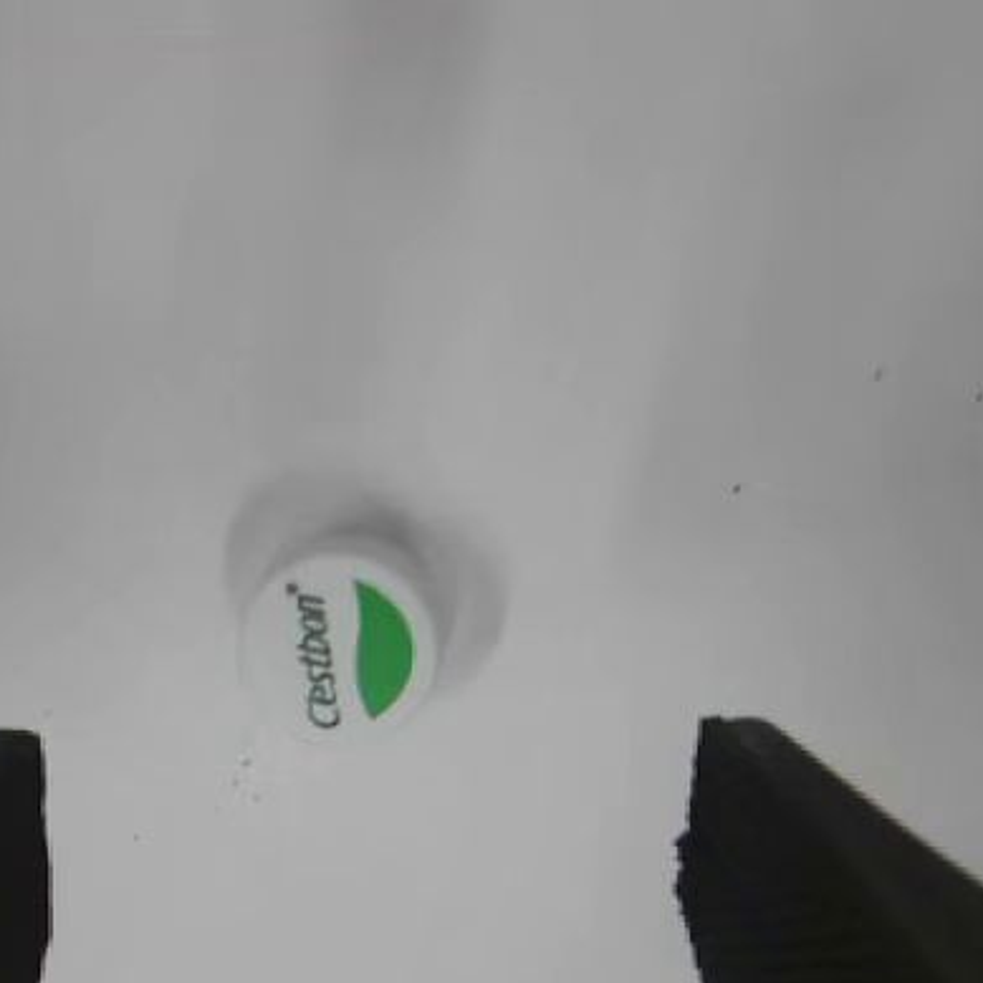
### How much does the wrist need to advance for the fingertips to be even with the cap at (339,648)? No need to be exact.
roughly 7 centimeters

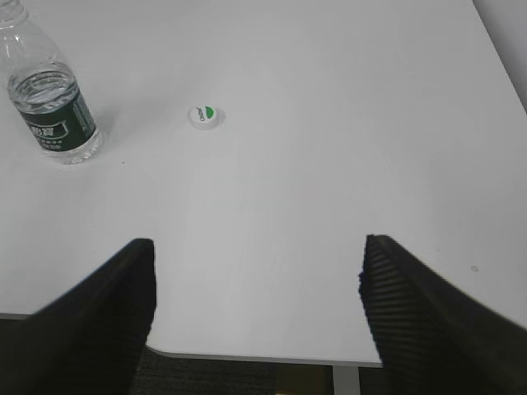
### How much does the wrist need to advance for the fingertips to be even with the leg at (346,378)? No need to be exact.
roughly 16 centimeters

